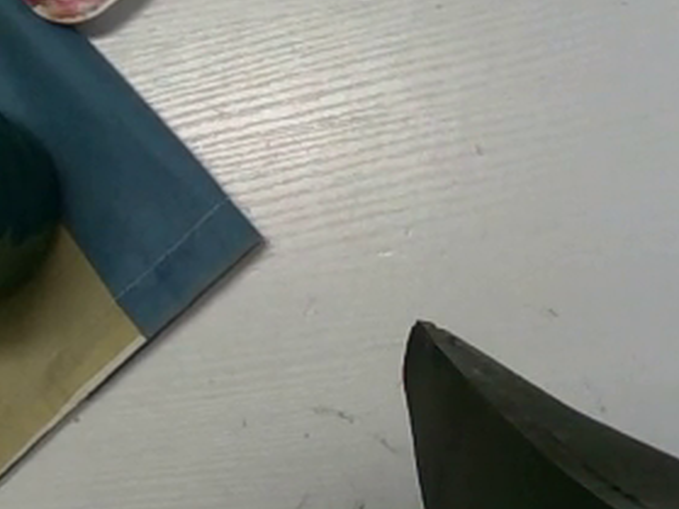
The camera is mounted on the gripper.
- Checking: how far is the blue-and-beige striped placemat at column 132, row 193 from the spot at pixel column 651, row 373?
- around 204 millimetres
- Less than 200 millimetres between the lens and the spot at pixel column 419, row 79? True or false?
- false
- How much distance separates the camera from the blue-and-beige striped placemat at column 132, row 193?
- around 363 millimetres
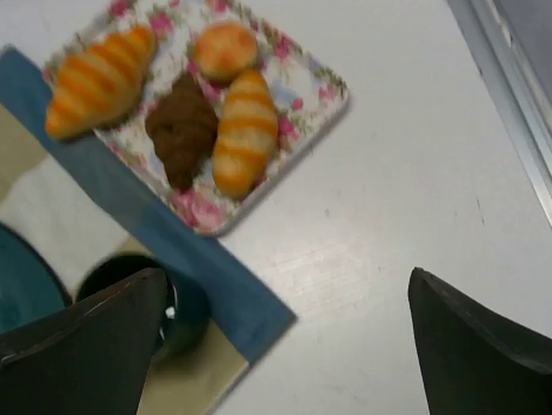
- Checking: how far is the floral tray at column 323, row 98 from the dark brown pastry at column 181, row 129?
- around 148 millimetres
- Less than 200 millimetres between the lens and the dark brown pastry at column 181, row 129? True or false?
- false
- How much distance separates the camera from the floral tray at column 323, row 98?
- around 485 millimetres
